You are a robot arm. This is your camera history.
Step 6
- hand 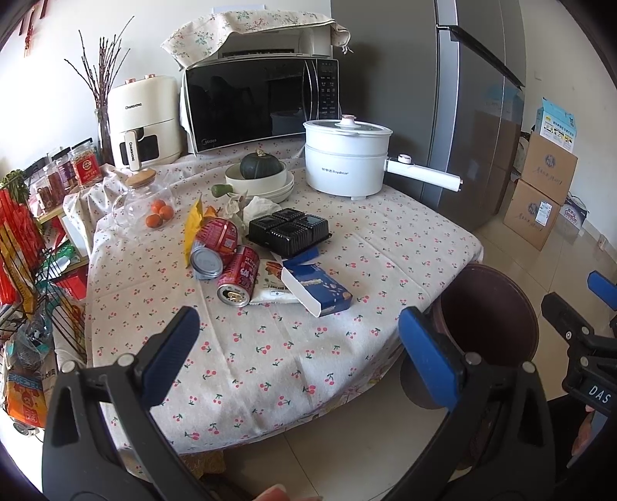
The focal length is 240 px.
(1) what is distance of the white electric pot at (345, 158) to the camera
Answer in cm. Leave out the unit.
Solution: 51.3
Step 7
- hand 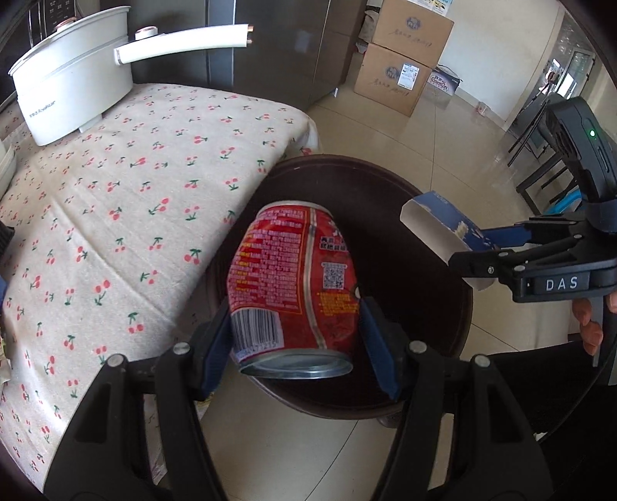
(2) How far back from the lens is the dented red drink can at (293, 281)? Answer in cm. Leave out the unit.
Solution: 9.5
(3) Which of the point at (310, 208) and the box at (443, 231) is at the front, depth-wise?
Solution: point at (310, 208)
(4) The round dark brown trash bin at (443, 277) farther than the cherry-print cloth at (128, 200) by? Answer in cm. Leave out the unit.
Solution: 8.2
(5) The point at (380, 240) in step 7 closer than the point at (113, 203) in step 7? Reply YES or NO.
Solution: NO
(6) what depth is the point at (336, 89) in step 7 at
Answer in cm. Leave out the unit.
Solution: 96.0
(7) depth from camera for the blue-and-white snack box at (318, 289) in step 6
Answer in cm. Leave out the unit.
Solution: 29.8
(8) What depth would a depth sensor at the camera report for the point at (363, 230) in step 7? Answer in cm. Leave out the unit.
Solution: 32.7
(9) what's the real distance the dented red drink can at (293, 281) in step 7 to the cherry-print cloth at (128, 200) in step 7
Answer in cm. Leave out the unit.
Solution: 15.7
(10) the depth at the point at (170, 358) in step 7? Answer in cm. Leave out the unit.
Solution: 6.5
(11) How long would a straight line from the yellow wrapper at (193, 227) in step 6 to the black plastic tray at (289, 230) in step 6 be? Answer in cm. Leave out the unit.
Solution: 15.2
